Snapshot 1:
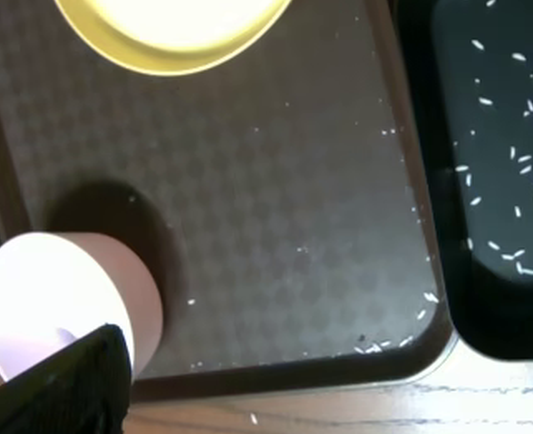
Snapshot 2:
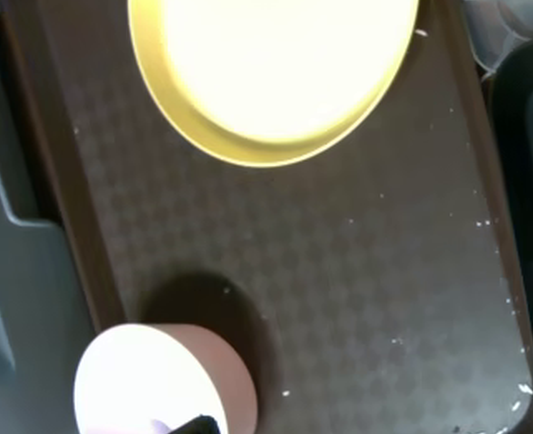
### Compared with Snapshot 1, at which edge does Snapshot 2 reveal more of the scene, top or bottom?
top

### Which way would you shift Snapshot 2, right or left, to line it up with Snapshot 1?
left

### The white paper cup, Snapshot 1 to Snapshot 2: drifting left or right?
right

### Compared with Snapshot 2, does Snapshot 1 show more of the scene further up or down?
down

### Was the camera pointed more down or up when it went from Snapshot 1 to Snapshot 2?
up

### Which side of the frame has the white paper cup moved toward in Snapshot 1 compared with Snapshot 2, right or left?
left

